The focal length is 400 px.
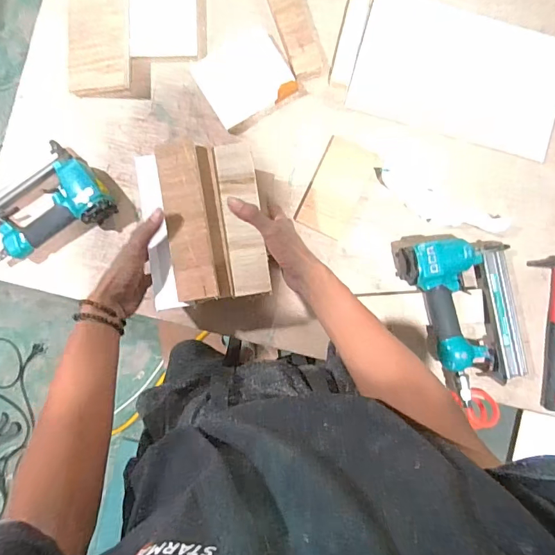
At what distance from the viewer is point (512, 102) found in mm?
641

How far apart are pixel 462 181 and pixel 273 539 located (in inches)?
23.04

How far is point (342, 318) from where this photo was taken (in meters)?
0.458

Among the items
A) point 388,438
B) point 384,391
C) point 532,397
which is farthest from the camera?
point 532,397

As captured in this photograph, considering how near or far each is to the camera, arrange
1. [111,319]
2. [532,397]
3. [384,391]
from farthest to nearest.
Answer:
[532,397]
[111,319]
[384,391]

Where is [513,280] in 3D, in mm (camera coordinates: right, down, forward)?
(389, 4, 629)

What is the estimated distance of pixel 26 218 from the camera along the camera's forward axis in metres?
0.679

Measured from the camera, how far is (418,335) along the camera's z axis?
64.1 cm

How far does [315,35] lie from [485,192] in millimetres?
380

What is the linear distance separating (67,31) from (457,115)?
0.658 metres

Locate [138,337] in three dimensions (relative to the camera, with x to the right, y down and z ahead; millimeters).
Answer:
(-533, 233, 1584)

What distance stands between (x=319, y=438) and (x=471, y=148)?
0.532 m

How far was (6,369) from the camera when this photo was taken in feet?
5.625

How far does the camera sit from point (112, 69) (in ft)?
2.082

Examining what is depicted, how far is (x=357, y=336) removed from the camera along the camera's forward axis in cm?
44.3

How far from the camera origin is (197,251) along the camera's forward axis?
1.672ft

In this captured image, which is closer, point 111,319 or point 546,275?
point 111,319

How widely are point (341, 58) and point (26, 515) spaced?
709mm

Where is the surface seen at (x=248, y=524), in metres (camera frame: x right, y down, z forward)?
(-0.018, 0.163, 0.265)

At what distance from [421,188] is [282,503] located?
0.516 meters

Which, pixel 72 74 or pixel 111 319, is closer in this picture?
pixel 111 319

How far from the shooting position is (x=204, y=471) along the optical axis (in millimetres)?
327

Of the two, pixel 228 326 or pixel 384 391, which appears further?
pixel 228 326
